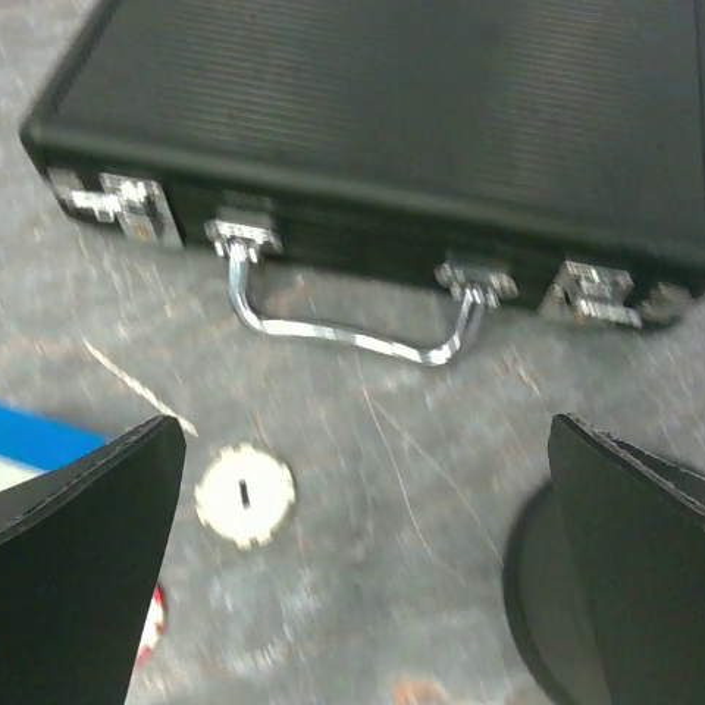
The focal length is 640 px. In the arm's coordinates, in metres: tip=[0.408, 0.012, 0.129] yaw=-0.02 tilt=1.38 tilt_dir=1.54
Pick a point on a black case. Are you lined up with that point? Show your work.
Black case: at (492, 131)
Going straight down, the gripper lands at: (356, 537)
Error right in the picture: about 0.054 m
Error up in the picture: about 0.154 m
Picture right, in the arm's axes = (cos(yaw), sin(yaw)) = (cos(-0.02), sin(-0.02)) = (1.000, -0.020)
Picture up, in the arm's axes = (-sin(yaw), cos(yaw)) = (0.020, 1.000)
Move = error right * picture right + error up * picture up = 0.054 * (1.000, -0.020) + 0.154 * (0.020, 1.000) = (0.057, 0.153) m
Target = tip + move = (0.408, 0.012) + (0.057, 0.153) = (0.465, 0.165) m
Distance to move = sqrt(0.057^2 + 0.153^2) = 0.163 m
Lined up (within 0.02 m)? 0.163 >= 0.02, so no
